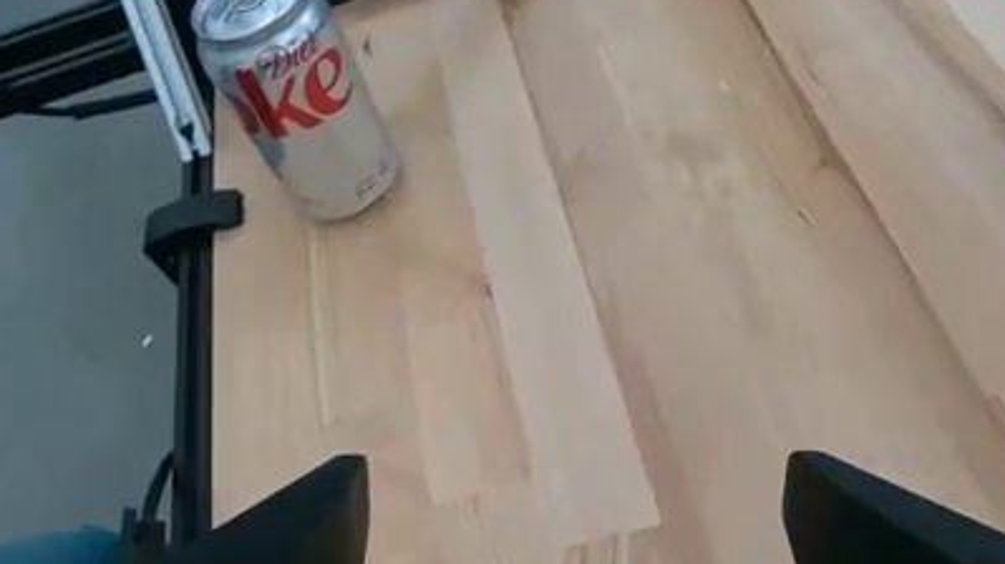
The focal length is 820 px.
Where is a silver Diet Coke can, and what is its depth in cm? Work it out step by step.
Location: (273, 49)
Edges: (242, 122), (351, 60)
Size in the image = √((351 - 242)² + (122 - 60)²) = 125 px
Real size ≈ 6.0 cm
Depth = focal length · real size / size in the image = 820 · 6.0 / 125 = 39.4 cm
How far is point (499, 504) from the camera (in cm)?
34.5
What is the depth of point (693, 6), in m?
0.48
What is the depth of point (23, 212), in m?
1.83
